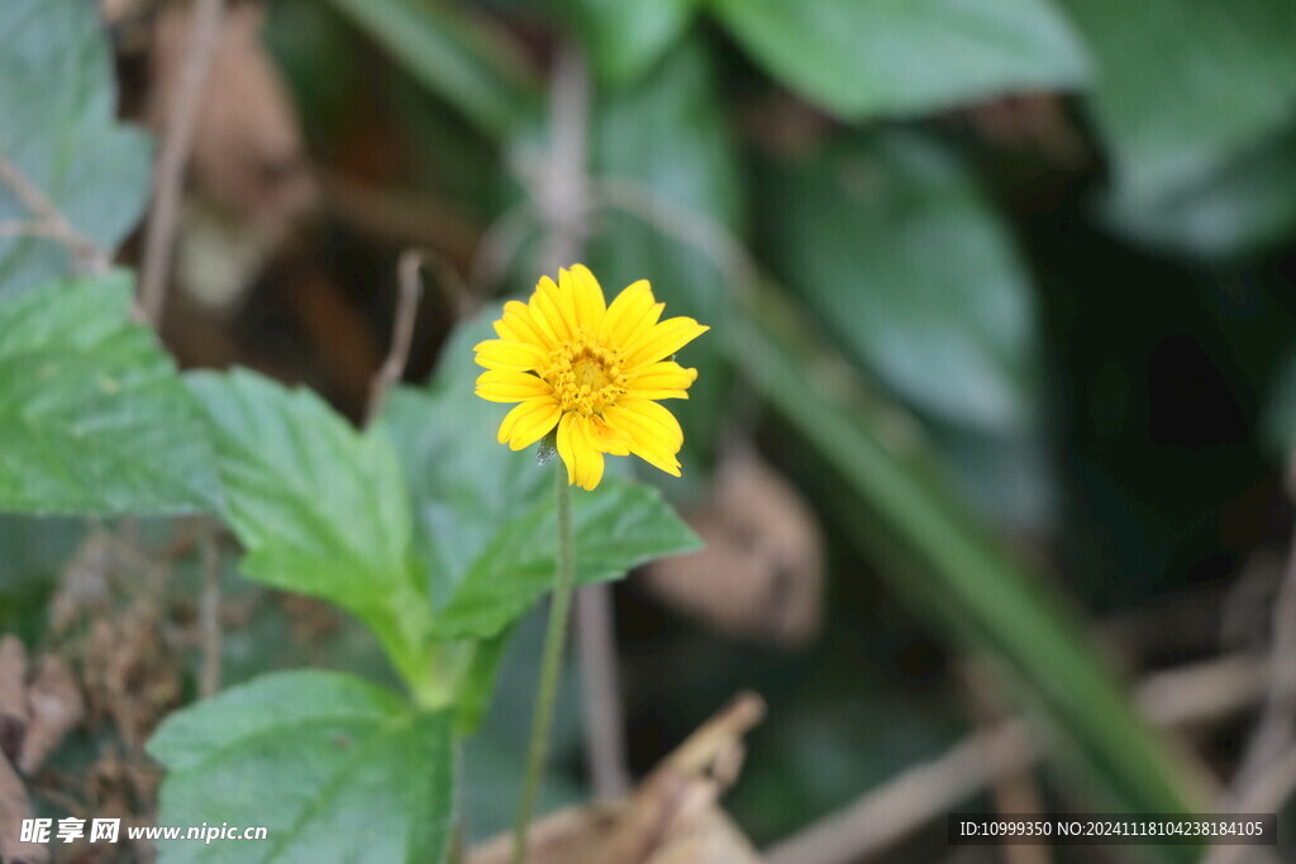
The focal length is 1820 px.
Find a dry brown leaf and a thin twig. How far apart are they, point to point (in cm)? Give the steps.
Dry brown leaf: pixel (749, 558), depth ≈ 24.8 cm
Thin twig: pixel (565, 252), depth ≈ 24.1 cm
Gap in the image plane ≈ 4.8 cm
Depth gap = 24.8 − 24.1 = 0.7 cm
Total distance = √(gap in the image plane² + depth gap²) = √(4.8² + 0.7²) = 4.9 cm
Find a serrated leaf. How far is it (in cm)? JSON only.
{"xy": [505, 505], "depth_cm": 18.1}
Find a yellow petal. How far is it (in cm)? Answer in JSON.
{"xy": [662, 340], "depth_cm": 15.7}
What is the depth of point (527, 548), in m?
0.17
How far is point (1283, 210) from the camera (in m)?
0.26
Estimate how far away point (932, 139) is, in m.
0.26
